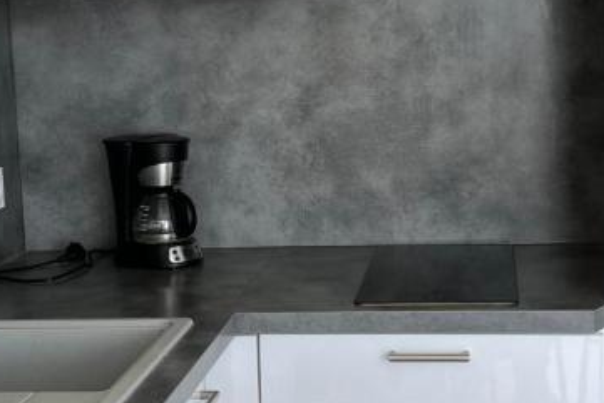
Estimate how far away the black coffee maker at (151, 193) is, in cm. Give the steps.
Endpoints: (144, 132), (160, 269)
Physical span ~ 30.9 cm
Apparent span = sqrt((160 - 144)**2 + (269 - 132)**2) = 138 px
Focal length ~ 1230 px
Depth = focal length * physical span / apparent span = 1230 * 30.9 / 138 = 275.4 cm
